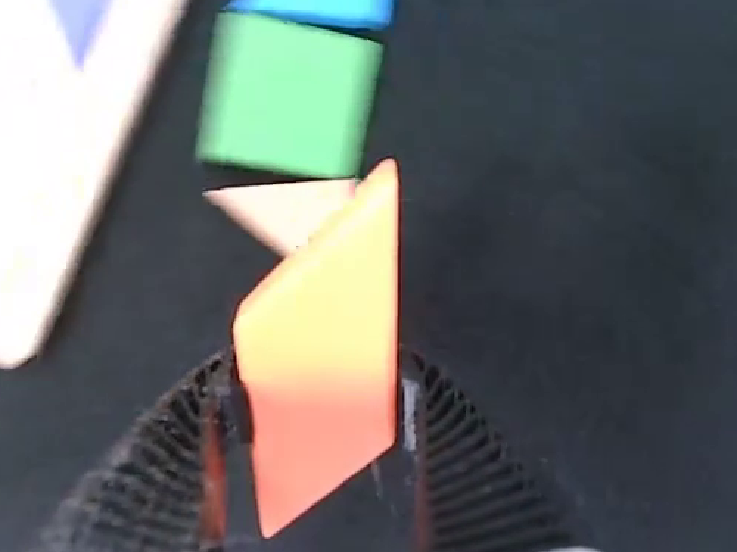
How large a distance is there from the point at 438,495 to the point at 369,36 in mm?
130

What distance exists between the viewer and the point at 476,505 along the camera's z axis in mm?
91

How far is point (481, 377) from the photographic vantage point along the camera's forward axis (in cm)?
19.3

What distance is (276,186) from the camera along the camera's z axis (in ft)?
0.568

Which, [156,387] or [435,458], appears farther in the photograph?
[156,387]

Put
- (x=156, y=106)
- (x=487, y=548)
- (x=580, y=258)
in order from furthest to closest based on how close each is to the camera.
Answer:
1. (x=580, y=258)
2. (x=156, y=106)
3. (x=487, y=548)

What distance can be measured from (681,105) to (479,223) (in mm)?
71

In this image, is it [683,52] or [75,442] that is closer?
[75,442]

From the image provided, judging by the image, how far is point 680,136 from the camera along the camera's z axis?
0.201 meters

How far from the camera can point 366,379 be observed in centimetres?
12.3

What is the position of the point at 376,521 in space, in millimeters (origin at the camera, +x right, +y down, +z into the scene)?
(2, 70, 189)

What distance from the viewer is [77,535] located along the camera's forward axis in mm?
84

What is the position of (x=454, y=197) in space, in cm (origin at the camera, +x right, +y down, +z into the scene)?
(2.4, -2.2, 18.8)

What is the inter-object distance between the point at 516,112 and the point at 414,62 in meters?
0.032

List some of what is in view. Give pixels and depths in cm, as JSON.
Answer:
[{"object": "green square", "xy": [289, 94], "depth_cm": 17.1}, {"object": "pale triangle", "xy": [276, 208], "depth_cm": 17.4}]

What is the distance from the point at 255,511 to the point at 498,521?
111mm

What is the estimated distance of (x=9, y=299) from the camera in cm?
16.1

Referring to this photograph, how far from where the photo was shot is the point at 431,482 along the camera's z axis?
0.313 feet
